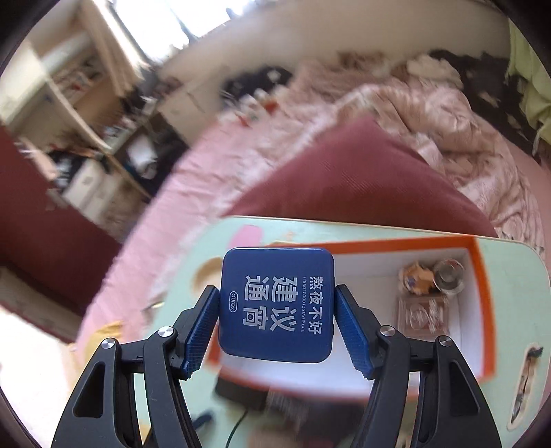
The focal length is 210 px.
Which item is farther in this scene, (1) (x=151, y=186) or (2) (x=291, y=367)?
(1) (x=151, y=186)

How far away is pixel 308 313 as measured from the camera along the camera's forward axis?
101 mm

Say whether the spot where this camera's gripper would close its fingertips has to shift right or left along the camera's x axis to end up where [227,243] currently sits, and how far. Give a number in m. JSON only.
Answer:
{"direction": "left", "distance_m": 0.077}

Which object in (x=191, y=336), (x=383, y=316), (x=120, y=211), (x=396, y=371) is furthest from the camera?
(x=120, y=211)

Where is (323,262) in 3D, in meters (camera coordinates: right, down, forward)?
(0.025, 0.015, 0.112)

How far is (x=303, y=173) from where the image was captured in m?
0.311

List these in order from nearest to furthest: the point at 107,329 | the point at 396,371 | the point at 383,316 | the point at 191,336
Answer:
1. the point at 396,371
2. the point at 191,336
3. the point at 383,316
4. the point at 107,329

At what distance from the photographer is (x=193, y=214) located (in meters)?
0.720

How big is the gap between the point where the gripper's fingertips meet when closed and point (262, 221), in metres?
0.210

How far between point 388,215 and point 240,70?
55.77 inches

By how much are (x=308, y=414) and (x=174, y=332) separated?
0.443 ft

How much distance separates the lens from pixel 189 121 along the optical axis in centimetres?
116.9

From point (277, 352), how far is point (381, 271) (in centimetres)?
15.2

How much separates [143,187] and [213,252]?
5.487 ft

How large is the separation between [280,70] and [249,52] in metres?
0.286

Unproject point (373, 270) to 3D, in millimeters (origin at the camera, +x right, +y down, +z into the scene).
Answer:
(100, 37, 201)

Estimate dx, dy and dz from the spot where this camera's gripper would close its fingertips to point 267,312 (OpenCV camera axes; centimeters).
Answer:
(-0.6, 0.3, -2.5)

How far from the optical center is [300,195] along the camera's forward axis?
0.305 metres

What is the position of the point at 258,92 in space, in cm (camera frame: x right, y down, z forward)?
(-9.2, -74.5, 93.8)

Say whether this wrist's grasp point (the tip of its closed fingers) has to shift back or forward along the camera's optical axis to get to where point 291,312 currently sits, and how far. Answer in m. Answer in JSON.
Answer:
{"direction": "back", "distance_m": 0.027}

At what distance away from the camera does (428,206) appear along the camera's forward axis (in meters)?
0.217

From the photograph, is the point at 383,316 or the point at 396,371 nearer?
the point at 396,371

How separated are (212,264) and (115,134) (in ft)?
5.920

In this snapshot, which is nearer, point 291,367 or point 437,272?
point 437,272

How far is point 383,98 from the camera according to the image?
0.399m

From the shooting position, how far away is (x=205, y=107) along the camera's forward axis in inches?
42.81

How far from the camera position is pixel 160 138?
56.30 inches
